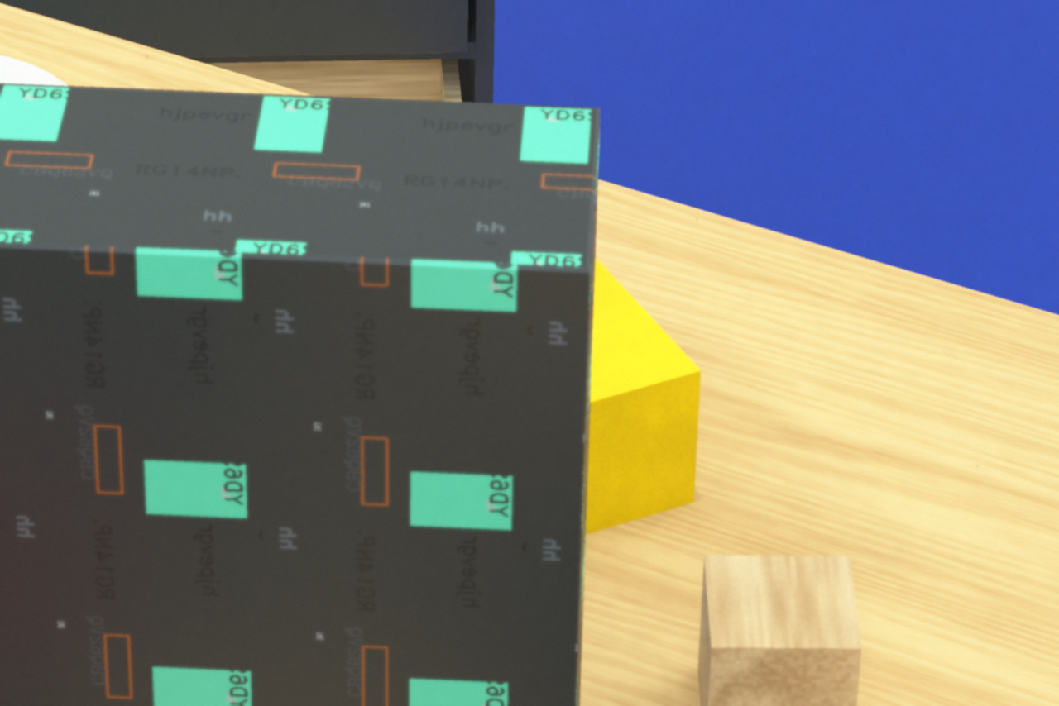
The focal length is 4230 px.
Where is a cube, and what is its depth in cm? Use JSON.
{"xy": [778, 632], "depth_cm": 94.0}
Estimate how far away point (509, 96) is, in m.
2.726
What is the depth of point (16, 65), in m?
0.996
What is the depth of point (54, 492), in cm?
81.4
